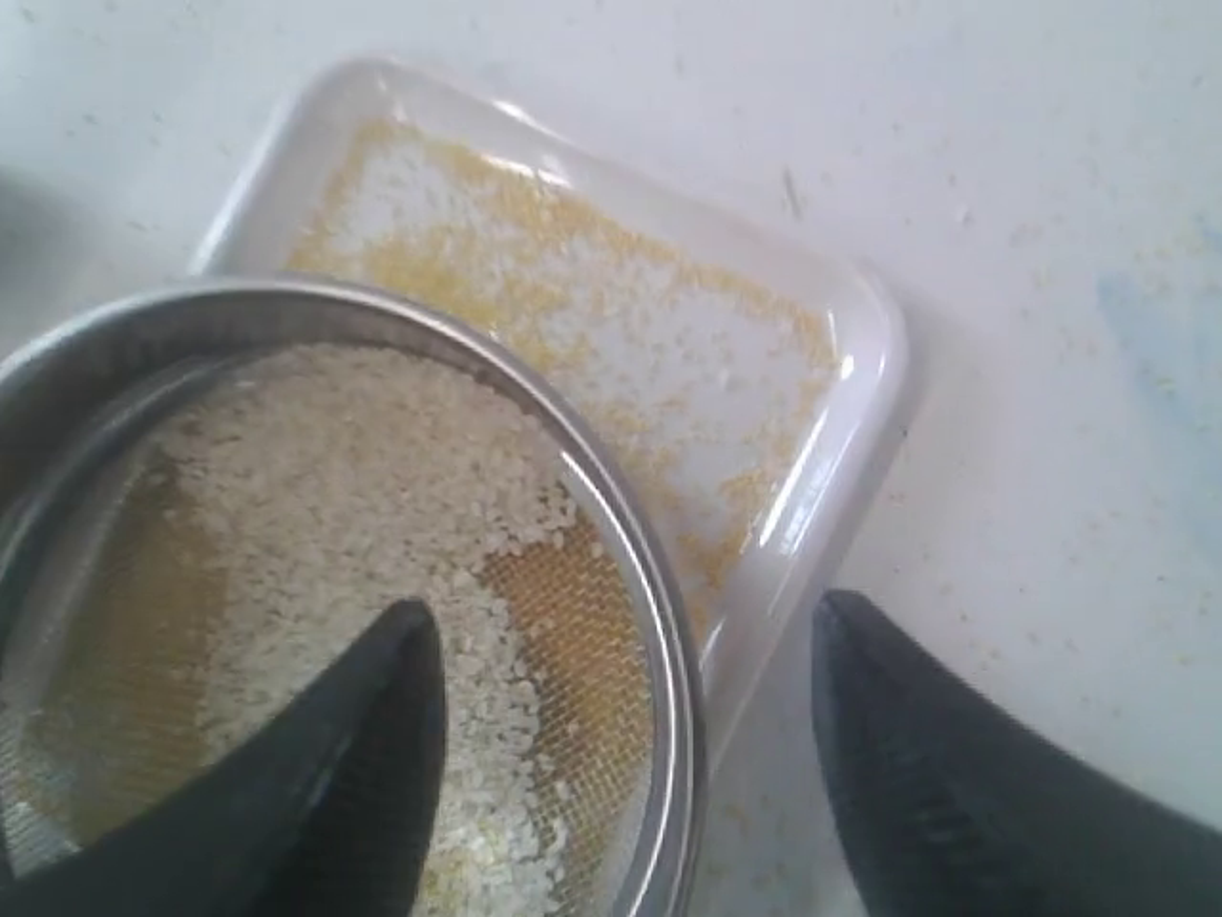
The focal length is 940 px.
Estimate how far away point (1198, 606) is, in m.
0.235
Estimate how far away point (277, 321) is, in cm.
23.7
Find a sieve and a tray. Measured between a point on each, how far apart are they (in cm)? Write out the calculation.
Sieve: at (96, 725), depth ~ 25.4 cm
Tray: at (732, 358), depth ~ 25.7 cm
Difference across the image ~ 19.7 cm
Depth difference = 25.7 - 25.4 = 0.3 cm
Total distance = sqrt(difference across the image**2 + depth difference**2) = sqrt(19.7**2 + 0.3**2) = 19.7 cm
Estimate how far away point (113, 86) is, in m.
0.294
